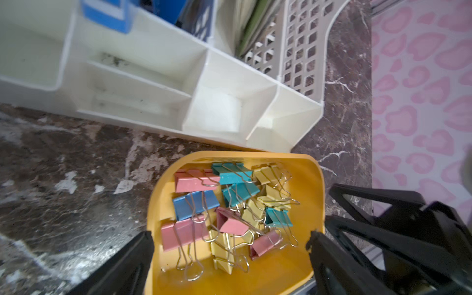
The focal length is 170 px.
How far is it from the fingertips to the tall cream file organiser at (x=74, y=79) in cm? 13.4 cm
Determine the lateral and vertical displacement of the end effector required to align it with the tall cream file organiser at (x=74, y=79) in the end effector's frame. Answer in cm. 9.8 cm left and 7.7 cm up
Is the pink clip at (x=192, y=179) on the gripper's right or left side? left
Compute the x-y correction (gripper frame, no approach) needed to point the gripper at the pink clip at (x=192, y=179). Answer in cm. 4.2 cm left and 2.7 cm down
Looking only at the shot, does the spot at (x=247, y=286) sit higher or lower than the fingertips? lower
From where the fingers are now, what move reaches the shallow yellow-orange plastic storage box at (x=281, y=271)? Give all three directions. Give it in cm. 7.3 cm right, 16.6 cm down and 7.3 cm forward
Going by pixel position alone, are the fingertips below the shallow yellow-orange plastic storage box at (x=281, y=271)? no
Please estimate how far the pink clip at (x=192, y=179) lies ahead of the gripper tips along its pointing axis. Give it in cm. 8.8 cm
